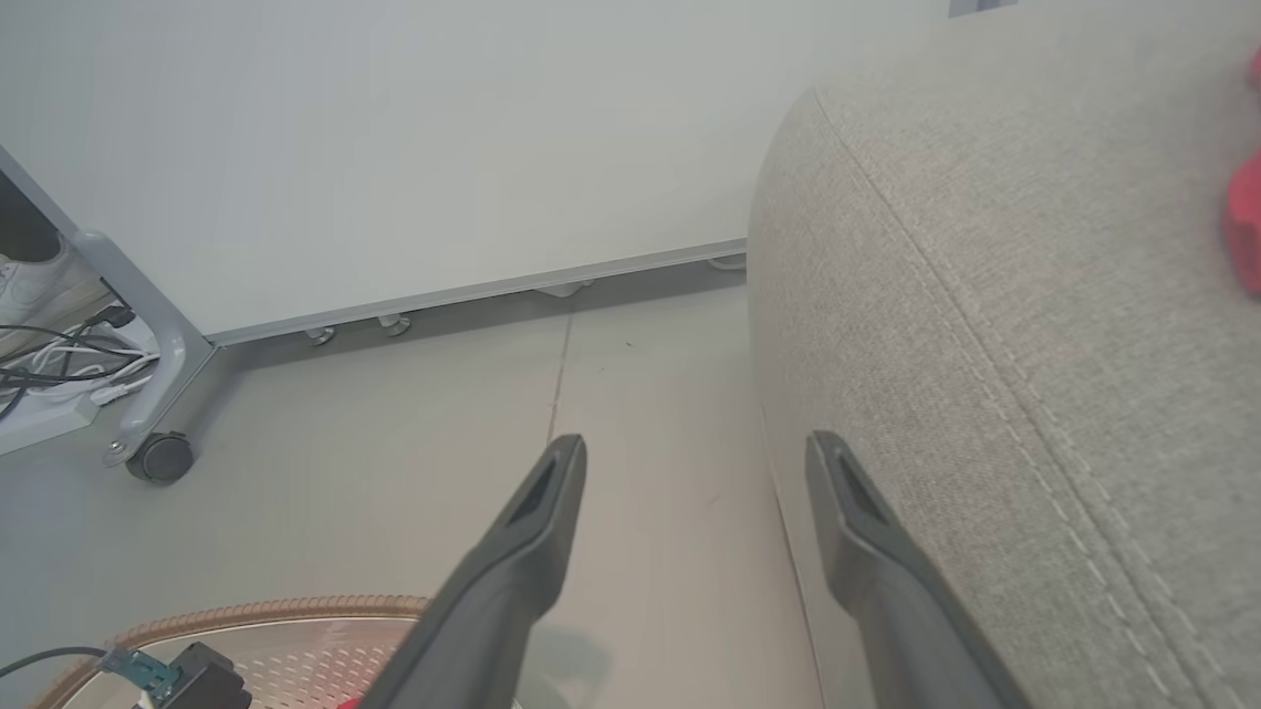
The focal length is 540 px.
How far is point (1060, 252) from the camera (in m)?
0.137
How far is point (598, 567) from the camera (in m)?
0.488
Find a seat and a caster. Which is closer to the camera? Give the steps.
Seat: at (1085, 381), depth ≈ 11.6 cm
Caster: at (157, 457), depth ≈ 62.3 cm
Comparison: 11.6 < 62.3
Answer: seat
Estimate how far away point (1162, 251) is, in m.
0.123
